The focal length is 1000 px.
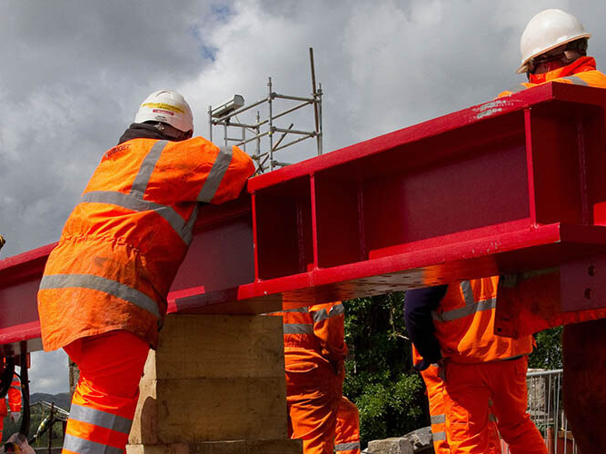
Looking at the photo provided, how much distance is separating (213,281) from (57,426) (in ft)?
67.7

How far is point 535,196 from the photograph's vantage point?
134 inches

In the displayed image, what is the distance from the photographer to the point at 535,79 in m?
4.57

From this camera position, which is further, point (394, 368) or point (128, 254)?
point (394, 368)

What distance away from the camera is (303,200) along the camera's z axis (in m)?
4.79

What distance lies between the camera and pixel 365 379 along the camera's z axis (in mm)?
19681

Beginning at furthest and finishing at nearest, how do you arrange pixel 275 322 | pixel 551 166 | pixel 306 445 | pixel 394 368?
pixel 394 368 → pixel 306 445 → pixel 275 322 → pixel 551 166

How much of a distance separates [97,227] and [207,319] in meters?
1.04

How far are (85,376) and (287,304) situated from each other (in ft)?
3.42

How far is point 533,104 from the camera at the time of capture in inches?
136

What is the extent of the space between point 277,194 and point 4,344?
2.88m

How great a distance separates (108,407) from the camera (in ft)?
15.0

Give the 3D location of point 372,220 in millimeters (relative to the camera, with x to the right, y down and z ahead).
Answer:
(299, -30, 4345)

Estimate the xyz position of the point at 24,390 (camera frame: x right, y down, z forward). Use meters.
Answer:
(-2.15, 1.27, 7.89)

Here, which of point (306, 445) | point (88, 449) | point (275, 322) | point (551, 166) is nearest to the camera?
point (551, 166)

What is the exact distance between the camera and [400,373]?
19.9m

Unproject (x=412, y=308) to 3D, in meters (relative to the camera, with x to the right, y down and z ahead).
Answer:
(0.72, 0.53, 6.51)

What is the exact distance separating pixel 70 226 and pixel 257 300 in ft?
3.16

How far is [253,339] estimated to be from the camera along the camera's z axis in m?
5.64

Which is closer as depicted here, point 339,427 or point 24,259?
point 24,259

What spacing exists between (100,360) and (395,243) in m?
1.48

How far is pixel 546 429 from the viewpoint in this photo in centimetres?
1186

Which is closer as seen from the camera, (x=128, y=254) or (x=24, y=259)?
(x=128, y=254)
